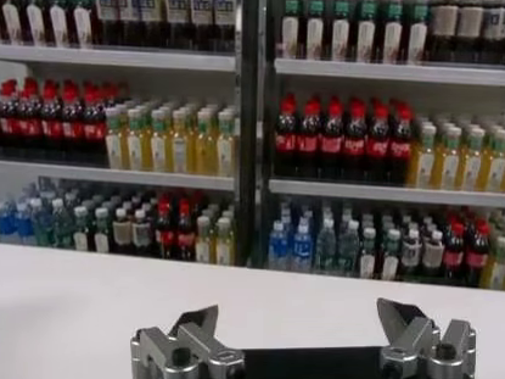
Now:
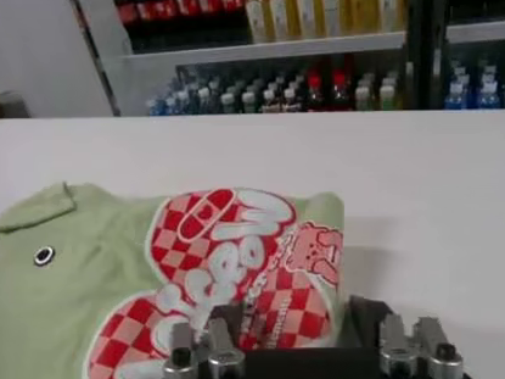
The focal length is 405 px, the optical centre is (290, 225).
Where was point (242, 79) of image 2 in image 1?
[100, 195]
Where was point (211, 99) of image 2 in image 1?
[64, 210]
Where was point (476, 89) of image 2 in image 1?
[295, 229]
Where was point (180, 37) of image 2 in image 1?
[40, 152]
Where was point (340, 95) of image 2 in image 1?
[184, 221]
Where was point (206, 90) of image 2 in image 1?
[60, 201]
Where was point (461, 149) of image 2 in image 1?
[186, 295]
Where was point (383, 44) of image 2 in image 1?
[220, 185]
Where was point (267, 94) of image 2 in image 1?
[119, 212]
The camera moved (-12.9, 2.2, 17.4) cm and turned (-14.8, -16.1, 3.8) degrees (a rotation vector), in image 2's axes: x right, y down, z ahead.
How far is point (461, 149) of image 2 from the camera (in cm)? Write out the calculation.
Same point in image 1: (186, 295)
Lens distortion: small
Corrected for the turn = (186, 295) rotated by (14.8, 16.1, -3.8) degrees = (304, 191)
Parallax in x = 304 − 461 = -157 px
Pixels from centre = 304 − 290 = 14 px
Depth = (focal length × move right − pixels from centre × move ahead) ÷ parallax = (405 × (-12.9) − 14 × 17.4) ÷ (-157) = (-5224.5 − 243.6) ÷ (-157) = -5468.1 ÷ (-157) = 34.8 cm
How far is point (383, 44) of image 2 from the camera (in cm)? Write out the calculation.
Same point in image 1: (220, 185)
Lens distortion: small
Corrected for the turn = (220, 185) rotated by (14.8, 16.1, -3.8) degrees = (328, 76)
Parallax in x = 328 − 383 = -55 px
Pixels from centre = 328 − 290 = 38 px
Depth = (focal length × move right − pixels from centre × move ahead) ÷ parallax = (405 × (-12.9) − 38 × 17.4) ÷ (-55) = (-5224.5 − 661.2) ÷ (-55) = -5885.7 ÷ (-55) = 107.0 cm
